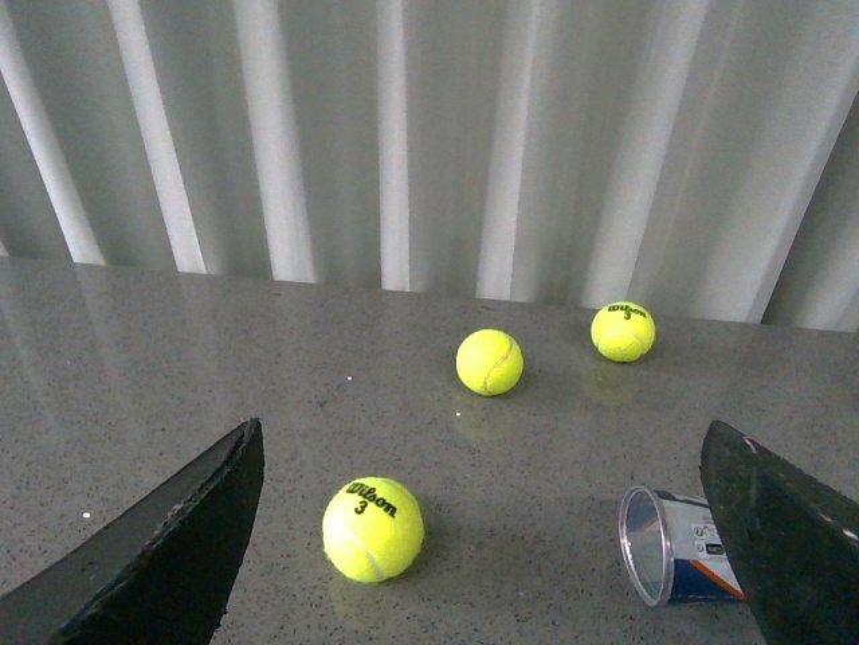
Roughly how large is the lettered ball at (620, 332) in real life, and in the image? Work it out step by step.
Physical size ~ 6.7 cm
Endpoints: (598, 348), (648, 313)
Apparent size = sqrt((648 - 598)**2 + (348 - 313)**2) = 61 px
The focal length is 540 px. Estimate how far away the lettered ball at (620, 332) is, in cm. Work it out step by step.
Depth = focal length * physical size / apparent size = 540 * 6.7 / 61 = 59.3 cm
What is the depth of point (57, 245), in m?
0.803
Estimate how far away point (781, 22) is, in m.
0.537
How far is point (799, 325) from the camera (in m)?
0.708
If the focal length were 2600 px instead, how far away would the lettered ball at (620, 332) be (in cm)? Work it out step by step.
Depth = focal length * physical size / apparent size = 2600 * 6.7 / 61 = 285.6 cm
